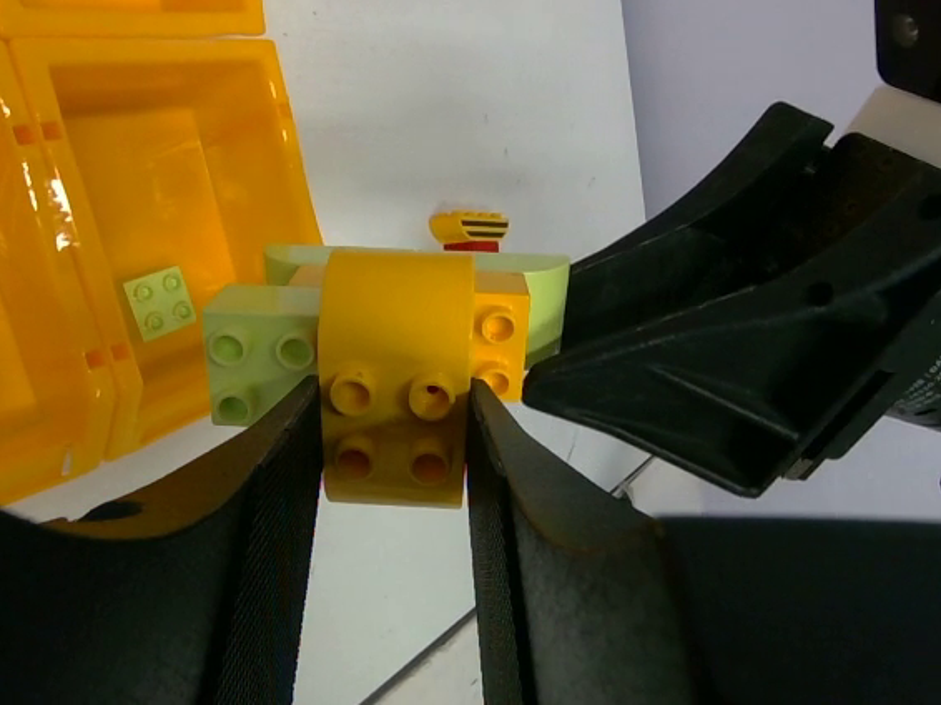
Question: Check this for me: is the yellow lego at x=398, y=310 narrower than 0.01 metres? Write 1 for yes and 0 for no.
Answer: 0

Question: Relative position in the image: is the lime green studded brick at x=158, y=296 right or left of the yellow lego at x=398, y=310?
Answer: left

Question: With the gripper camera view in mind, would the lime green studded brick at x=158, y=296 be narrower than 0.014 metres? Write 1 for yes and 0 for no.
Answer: 0

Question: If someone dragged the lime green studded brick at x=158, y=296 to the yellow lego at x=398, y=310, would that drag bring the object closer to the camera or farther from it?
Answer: closer

